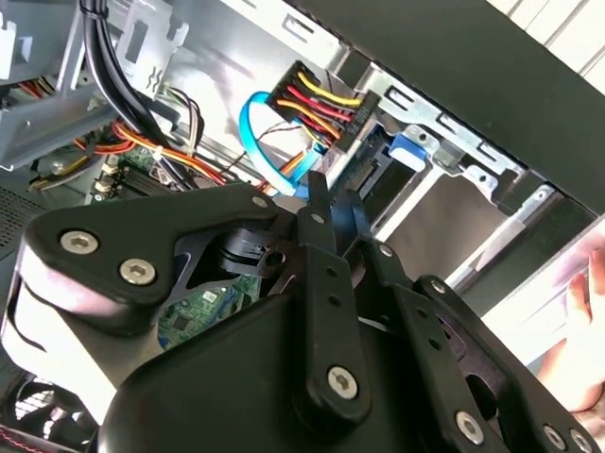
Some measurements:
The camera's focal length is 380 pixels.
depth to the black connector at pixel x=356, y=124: 14 centimeters.
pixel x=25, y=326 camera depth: 8 centimeters.
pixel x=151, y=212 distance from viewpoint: 9 centimeters.
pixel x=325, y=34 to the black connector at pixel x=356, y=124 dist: 4 centimeters.
